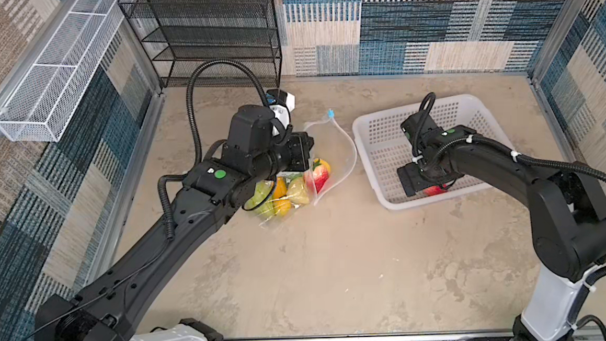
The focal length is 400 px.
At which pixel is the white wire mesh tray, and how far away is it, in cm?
(42, 106), 71.8 cm
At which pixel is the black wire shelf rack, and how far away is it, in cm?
(176, 16), 108.4 cm
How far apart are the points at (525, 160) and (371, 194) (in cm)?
37.1
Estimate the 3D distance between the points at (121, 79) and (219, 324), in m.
0.683
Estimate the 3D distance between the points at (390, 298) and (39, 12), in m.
0.912
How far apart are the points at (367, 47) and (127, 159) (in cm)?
75.2
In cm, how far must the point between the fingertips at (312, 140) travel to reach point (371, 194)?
19.6
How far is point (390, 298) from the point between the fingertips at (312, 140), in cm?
37.2
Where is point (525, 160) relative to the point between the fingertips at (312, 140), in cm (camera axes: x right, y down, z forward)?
32.0, 1.5, -21.1
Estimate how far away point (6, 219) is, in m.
0.692
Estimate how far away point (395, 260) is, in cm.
87.8
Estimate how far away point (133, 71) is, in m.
1.143
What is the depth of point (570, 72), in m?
1.104
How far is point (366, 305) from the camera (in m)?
0.824
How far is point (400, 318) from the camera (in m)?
0.804
